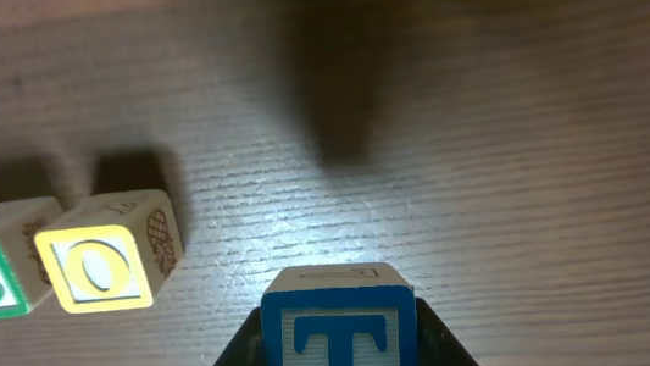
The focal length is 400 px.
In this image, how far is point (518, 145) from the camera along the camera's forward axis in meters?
0.135

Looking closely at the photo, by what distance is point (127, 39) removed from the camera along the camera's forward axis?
0.418 ft

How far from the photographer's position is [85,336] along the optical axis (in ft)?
0.545

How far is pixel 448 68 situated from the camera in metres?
0.128

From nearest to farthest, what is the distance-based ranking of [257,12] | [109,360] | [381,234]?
[257,12]
[381,234]
[109,360]

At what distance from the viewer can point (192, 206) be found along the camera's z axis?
145 mm

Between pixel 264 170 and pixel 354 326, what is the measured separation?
0.075 m

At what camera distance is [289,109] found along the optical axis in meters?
0.133

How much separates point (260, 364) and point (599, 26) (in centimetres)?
13.7

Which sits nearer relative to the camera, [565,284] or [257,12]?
[257,12]

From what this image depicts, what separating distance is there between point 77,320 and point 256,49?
134 mm

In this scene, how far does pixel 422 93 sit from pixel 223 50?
6.6 centimetres

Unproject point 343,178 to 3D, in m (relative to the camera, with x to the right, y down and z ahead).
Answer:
(0.007, -0.001, 0.140)

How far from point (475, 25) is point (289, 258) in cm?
10.2

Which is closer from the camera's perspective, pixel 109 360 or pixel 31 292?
pixel 31 292

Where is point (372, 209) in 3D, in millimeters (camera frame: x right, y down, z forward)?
(17, 10, 144)

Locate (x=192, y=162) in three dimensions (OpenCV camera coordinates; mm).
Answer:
(-47, -7, 140)

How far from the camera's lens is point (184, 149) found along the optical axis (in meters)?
0.138

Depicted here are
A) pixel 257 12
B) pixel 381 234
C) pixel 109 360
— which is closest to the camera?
pixel 257 12

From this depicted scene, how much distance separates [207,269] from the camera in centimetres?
15.4

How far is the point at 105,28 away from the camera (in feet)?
0.415

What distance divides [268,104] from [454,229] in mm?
81
